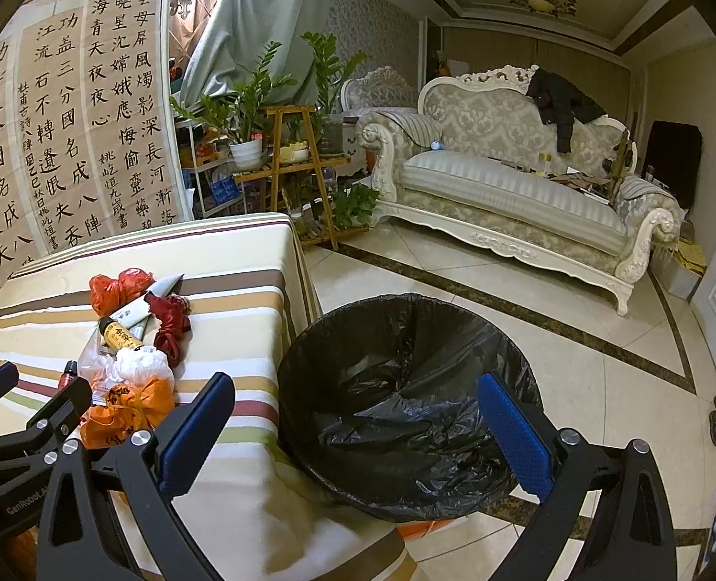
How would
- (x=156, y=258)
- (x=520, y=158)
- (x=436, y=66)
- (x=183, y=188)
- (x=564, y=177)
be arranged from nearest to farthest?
(x=156, y=258)
(x=183, y=188)
(x=564, y=177)
(x=520, y=158)
(x=436, y=66)

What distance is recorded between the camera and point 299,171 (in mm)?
1282

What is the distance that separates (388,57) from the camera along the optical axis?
2.942 metres

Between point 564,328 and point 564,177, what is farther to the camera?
point 564,177

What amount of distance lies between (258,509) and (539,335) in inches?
48.42

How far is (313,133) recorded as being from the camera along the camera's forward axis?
3.887 feet

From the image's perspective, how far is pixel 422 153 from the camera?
1.507 m

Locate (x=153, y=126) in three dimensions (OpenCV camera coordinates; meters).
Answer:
(-0.751, -0.608, 0.765)

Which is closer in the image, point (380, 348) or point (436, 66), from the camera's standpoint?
point (380, 348)

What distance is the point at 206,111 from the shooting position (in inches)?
39.52

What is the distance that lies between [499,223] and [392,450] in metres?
1.363

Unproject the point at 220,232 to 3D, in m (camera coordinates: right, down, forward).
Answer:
(-0.196, -0.083, 0.384)

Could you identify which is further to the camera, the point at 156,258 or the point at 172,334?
the point at 156,258

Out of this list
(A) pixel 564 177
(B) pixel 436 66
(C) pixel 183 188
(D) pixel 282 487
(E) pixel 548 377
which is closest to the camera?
(D) pixel 282 487

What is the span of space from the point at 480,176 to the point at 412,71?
349.0 centimetres

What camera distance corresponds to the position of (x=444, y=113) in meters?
1.724

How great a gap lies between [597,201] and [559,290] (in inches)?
19.97

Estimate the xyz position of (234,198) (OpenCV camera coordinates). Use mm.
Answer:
(-664, -498, 1440)

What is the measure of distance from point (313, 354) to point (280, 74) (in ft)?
4.928

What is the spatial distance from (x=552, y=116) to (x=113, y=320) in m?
2.141

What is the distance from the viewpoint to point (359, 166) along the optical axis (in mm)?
2601

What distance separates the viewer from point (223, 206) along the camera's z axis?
138.0 centimetres

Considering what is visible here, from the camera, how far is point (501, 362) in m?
0.307
